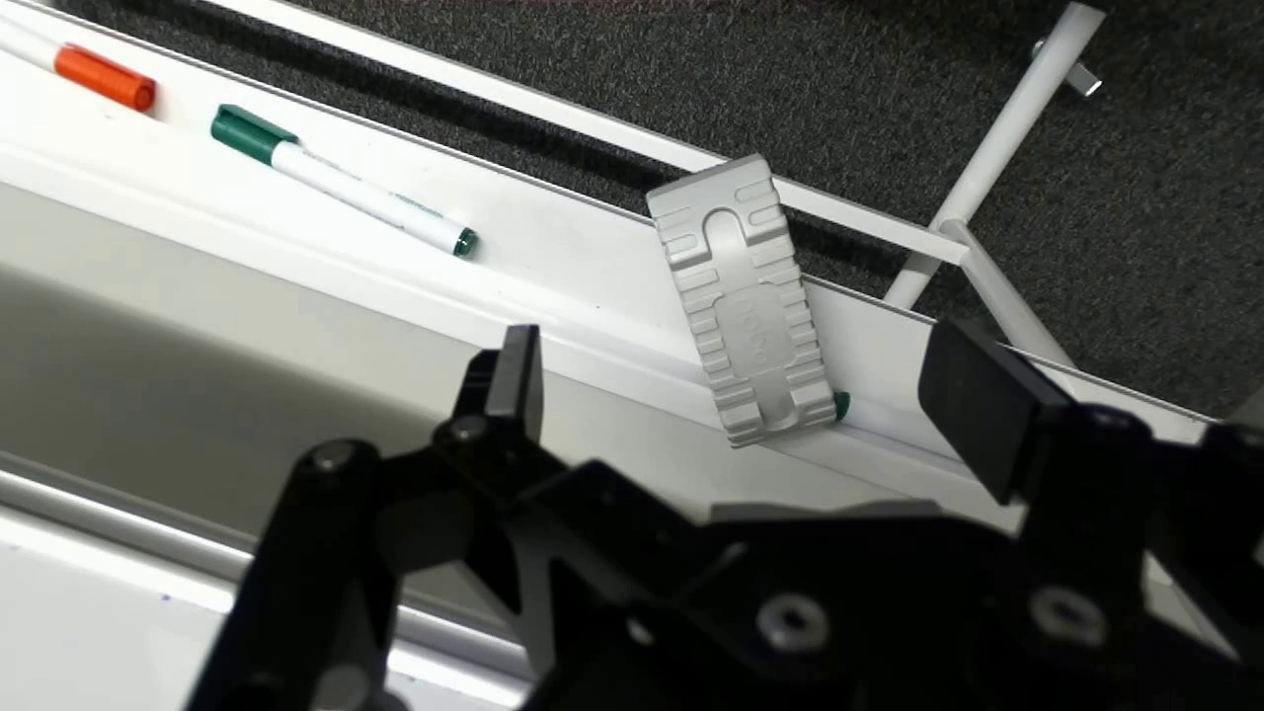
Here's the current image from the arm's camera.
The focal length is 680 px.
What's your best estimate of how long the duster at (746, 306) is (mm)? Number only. 119
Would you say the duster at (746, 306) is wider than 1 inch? Yes
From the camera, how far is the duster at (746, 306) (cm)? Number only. 28.0
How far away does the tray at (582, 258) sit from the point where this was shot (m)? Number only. 0.336
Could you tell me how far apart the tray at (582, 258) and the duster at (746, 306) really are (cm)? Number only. 9.5
